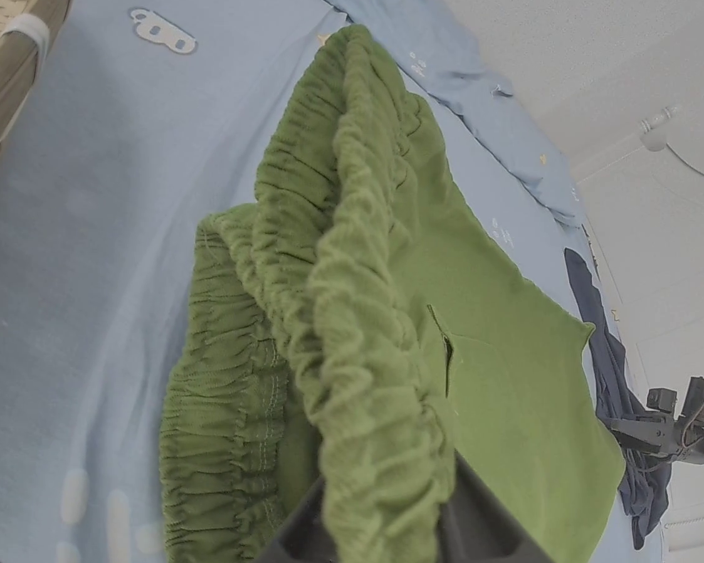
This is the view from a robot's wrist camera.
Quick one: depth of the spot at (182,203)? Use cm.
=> ~13.5 cm
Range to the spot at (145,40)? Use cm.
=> ~14.9 cm
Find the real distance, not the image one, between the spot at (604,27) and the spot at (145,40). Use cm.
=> ~182.4 cm
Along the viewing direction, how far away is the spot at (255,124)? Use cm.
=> ~18.2 cm
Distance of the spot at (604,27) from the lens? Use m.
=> ~0.959 m
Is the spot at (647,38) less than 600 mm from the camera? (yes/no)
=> no
